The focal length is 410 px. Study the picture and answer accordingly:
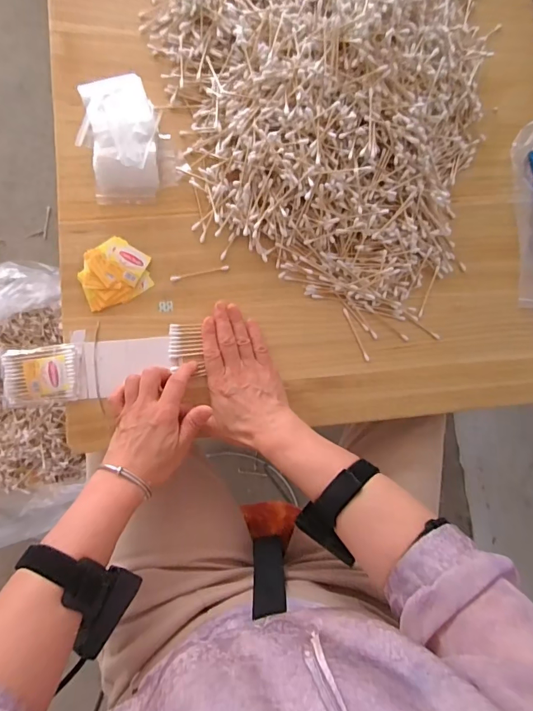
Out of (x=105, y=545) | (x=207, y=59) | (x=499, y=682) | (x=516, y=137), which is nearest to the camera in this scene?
(x=499, y=682)

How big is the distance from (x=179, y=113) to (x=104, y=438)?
384 mm

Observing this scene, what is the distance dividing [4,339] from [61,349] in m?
0.409

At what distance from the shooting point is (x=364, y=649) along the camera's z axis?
0.289 m

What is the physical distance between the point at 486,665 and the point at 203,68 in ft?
1.953

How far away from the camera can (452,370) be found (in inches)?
19.62

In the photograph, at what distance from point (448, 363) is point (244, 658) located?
37.1 cm

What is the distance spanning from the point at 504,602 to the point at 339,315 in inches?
11.88

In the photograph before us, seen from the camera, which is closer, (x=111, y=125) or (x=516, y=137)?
(x=111, y=125)

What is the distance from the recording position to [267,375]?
45.1 cm

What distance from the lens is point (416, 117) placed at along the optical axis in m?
0.443

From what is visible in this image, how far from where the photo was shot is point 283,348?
0.476 meters

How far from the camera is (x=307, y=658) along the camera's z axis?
0.837ft

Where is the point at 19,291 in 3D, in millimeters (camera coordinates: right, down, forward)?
(-442, -115, 736)

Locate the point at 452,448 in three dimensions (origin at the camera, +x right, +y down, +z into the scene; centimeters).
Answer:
(39.2, 19.6, 88.7)

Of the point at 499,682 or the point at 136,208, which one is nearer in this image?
the point at 499,682

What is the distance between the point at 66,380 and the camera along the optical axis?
430mm

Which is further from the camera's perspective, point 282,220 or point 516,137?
point 516,137

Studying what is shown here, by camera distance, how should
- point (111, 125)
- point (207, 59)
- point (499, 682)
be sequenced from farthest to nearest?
point (207, 59) → point (111, 125) → point (499, 682)

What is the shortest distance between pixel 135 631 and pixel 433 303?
474 millimetres

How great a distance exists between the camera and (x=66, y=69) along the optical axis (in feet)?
1.486

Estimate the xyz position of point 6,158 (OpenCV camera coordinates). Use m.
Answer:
(-0.558, -0.423, 0.869)

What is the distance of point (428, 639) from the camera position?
0.296 metres
